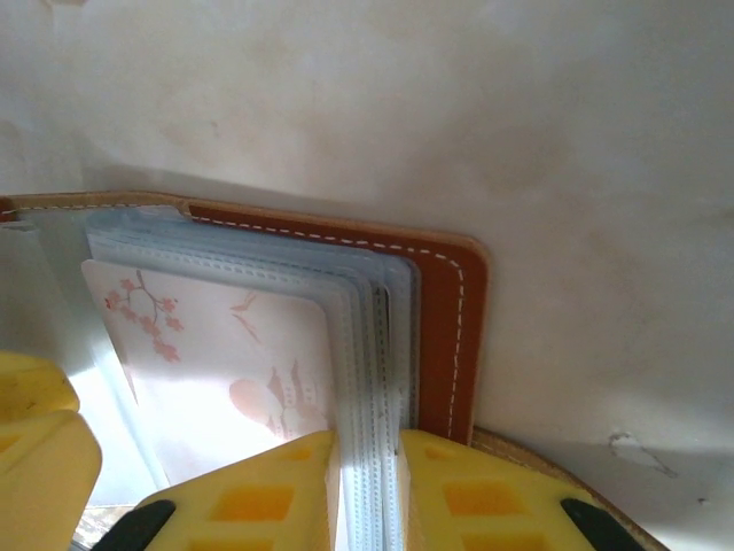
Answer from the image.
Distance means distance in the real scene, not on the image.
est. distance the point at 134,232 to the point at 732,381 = 0.10 meters.
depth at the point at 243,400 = 0.09 meters.
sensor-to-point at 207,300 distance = 0.08 meters.
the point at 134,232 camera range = 0.09 meters.
